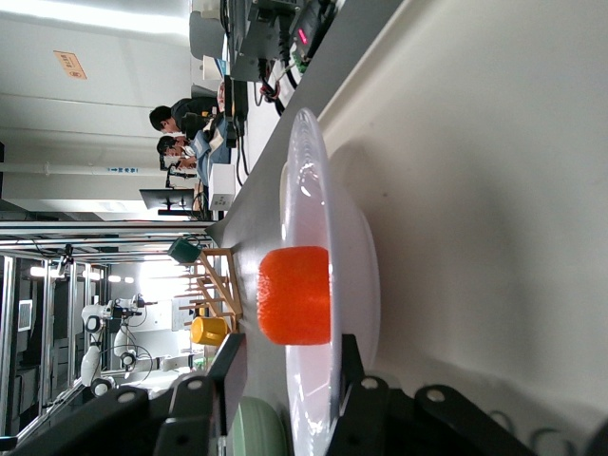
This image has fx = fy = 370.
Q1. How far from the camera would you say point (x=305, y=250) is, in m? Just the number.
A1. 0.225

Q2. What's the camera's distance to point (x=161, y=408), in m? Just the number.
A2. 0.112

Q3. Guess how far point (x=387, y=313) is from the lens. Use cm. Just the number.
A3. 21.2

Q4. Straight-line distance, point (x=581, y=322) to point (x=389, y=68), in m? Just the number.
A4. 0.162

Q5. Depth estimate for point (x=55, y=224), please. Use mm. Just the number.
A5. 1253

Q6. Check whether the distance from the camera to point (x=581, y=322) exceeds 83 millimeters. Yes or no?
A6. yes

